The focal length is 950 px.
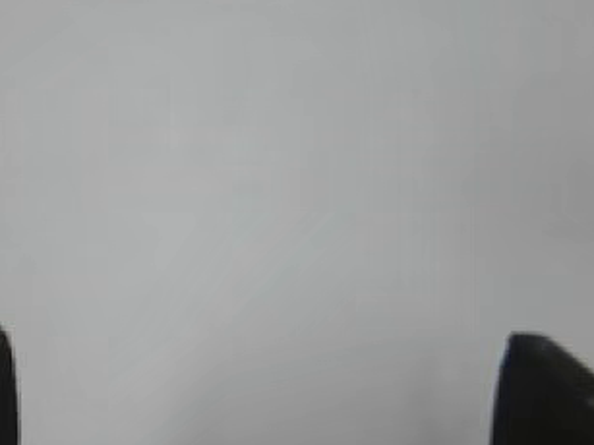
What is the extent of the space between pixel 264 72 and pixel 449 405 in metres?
0.129

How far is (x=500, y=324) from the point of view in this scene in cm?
32.3

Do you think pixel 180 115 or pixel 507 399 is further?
pixel 180 115

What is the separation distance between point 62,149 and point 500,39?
6.31 inches

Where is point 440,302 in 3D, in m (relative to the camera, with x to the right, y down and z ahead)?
(0.047, 0.026, 0.323)

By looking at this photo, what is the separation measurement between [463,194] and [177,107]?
0.104 m

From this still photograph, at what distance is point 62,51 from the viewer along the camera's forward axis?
333 millimetres

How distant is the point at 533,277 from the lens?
326mm

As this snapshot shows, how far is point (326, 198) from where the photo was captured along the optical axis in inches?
12.91

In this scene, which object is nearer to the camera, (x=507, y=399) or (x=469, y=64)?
(x=507, y=399)

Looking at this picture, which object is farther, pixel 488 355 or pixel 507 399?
pixel 488 355

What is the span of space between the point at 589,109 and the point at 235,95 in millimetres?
124

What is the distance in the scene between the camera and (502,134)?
1.103 ft

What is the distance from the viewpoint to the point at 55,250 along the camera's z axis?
319 millimetres

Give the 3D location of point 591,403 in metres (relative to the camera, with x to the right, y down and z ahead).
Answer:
(0.030, 0.018, 0.102)

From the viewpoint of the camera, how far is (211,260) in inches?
12.65

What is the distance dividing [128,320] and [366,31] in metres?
0.132

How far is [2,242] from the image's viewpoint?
0.318 m

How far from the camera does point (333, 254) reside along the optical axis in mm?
324

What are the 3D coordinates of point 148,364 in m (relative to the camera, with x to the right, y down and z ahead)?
(-0.049, 0.046, 0.313)

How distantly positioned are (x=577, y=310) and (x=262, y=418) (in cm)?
11.0
